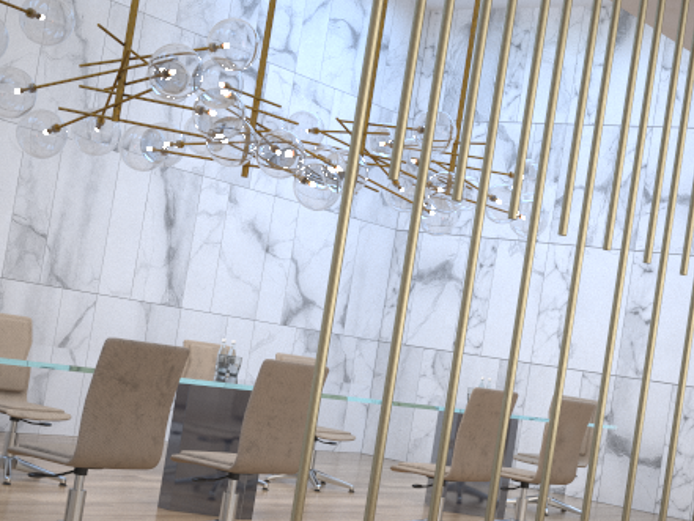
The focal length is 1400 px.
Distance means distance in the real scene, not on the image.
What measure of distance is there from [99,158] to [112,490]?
13.7 feet

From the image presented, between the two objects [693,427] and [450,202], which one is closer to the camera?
[450,202]

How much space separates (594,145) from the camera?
364 cm

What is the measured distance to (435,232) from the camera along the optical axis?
9.63 metres

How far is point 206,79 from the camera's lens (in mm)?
7961

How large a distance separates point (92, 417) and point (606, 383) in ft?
9.89

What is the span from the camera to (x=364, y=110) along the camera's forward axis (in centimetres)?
290

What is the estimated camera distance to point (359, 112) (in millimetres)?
2896

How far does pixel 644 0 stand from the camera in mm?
3773

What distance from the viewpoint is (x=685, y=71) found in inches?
534

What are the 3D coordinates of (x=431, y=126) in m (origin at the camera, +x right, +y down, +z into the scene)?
(0.19, -0.29, 3.08)

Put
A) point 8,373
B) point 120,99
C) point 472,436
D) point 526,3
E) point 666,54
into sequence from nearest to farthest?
point 120,99
point 472,436
point 8,373
point 666,54
point 526,3

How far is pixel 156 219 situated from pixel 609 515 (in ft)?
16.0

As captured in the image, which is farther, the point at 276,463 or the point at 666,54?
the point at 666,54

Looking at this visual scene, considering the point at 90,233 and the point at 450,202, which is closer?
the point at 450,202

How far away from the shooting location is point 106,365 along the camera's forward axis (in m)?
6.15

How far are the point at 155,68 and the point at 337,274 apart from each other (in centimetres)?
459

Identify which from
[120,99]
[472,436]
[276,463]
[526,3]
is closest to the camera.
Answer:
[276,463]

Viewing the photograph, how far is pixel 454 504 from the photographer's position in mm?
10510

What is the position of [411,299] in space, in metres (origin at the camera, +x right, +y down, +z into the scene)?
(0.71, 0.43, 15.26)

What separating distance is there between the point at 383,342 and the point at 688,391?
373 cm

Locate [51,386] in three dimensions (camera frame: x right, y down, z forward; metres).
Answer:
(-2.49, 1.07, 12.10)

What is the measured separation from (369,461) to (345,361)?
49.4 inches
